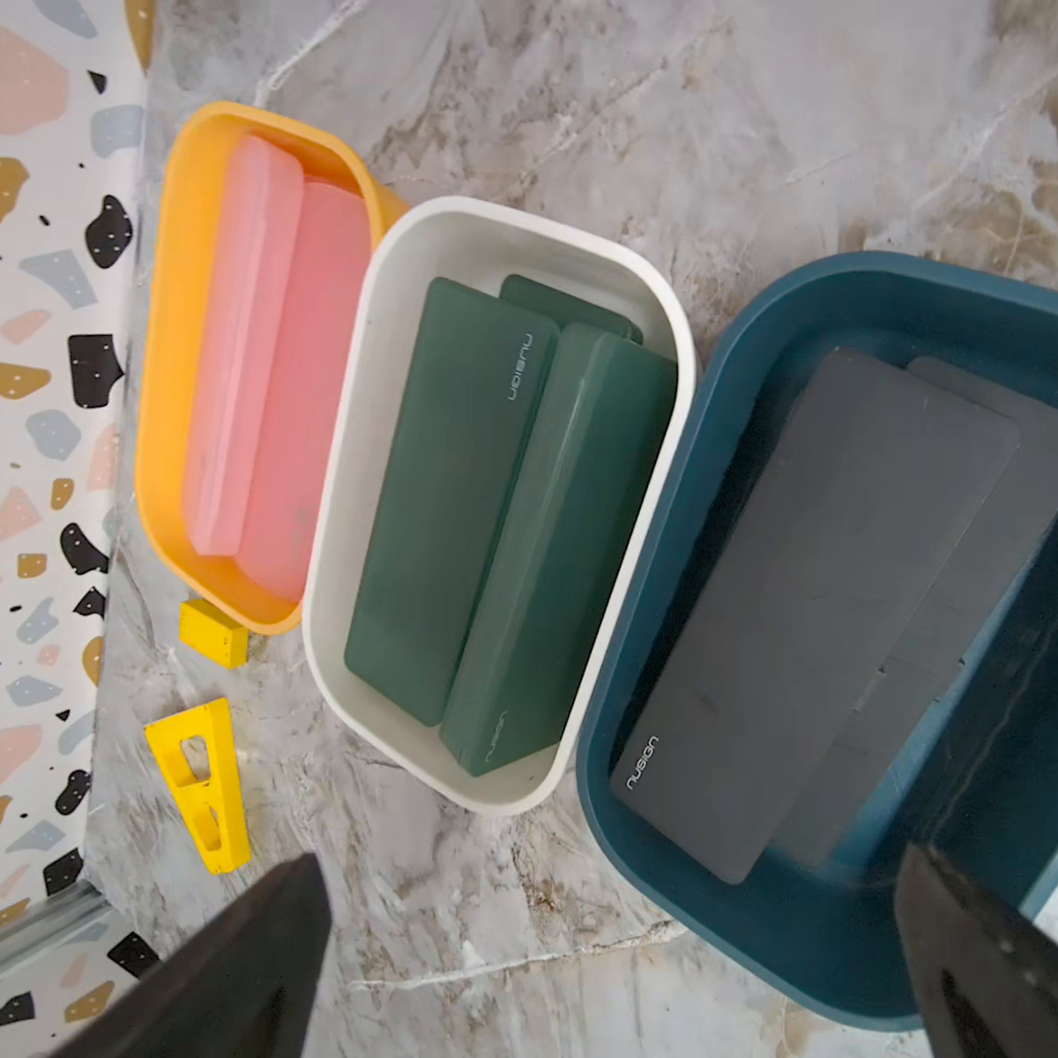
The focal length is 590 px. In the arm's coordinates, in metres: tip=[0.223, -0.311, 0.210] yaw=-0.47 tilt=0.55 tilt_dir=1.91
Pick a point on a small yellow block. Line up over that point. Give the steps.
Small yellow block: pixel (213, 633)
Spot straight below the gripper: (766, 653)
Error right in the image ≈ -0.404 m
Error up in the image ≈ -0.039 m, ignoring height (the point only appears above the landing spot because of the viewpoint)
Image right, in the arm's axes = (cos(yaw), sin(yaw)) = (cos(-0.47), sin(-0.47)) = (0.892, -0.453)
Image up, in the arm's axes = (-sin(yaw), cos(yaw)) = (0.453, 0.892)
Move = error right × image right + error up × image up = -0.404 × (0.892, -0.453) + (-0.039) × (0.453, 0.892) = (-0.378, 0.148) m
Target = tip + move = (0.223, -0.311) + (-0.378, 0.148) = (-0.155, -0.163) m
Length of the move = √((-0.378)² + 0.148²) = 0.406 m
Lined up already (within 0.02 m)? 0.406 ≥ 0.02, so no
